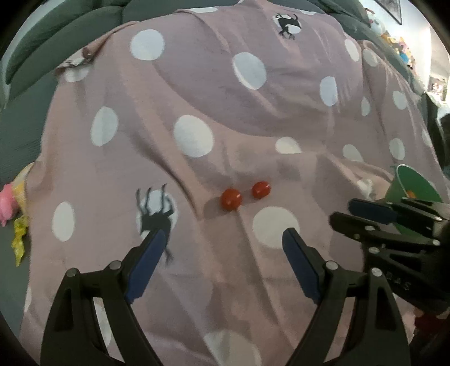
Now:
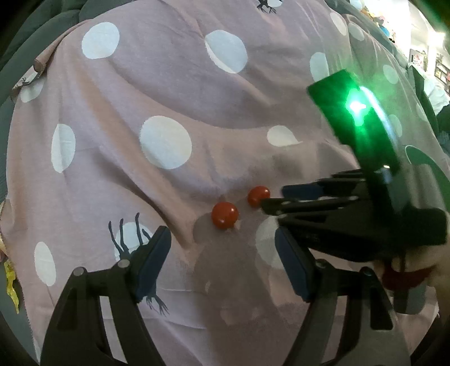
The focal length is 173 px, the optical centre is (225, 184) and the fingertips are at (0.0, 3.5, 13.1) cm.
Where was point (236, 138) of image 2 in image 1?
[249, 142]
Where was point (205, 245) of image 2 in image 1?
[212, 221]
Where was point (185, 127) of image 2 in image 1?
[209, 127]
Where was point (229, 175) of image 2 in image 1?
[239, 169]
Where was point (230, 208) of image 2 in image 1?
[236, 195]
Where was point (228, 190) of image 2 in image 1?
[237, 180]
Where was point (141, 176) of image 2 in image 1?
[170, 158]
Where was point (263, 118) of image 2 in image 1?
[274, 129]
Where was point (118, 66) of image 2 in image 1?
[160, 69]
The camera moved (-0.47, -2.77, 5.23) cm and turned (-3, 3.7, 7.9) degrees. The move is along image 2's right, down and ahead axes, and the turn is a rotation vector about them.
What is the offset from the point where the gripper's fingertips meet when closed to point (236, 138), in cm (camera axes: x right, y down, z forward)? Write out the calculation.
Same point in image 1: (249, 142)
Lens distortion: small
Corrected for the turn = (249, 142) rotated by (3, -3.7, -7.9) degrees = (231, 130)
Shift in y = 130 − 138 = -8 px, too small to triangulate
Depth ≈ 25.0 cm
Right of the camera = (x − centre x) × depth ÷ focal length = (236 − 225) × 25.0 ÷ 173 = 1.6 cm
Down from the camera = (y − centre y) × depth ÷ focal length = (138 − 184) × 25.0 ÷ 173 = -6.6 cm
Offset = (right, down, depth) − fingertips = (1.6, -6.6, 25.0) − (0.0, 3.5, 13.1) = (1.6, -10.1, 11.9) cm
Between the fingers? no
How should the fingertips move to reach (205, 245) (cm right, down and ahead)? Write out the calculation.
Same point in image 1: (212, 221)
Lens distortion: too large to triangulate
Depth ≈ 18.7 cm
Right of the camera ≈ -2.3 cm
Down from the camera ≈ 7.0 cm
Offset = (right, down, depth) − fingertips = (-2.3, 7.0, 18.7) − (0.0, 3.5, 13.1) = (-2.3, 3.5, 5.6) cm
Between the fingers? no
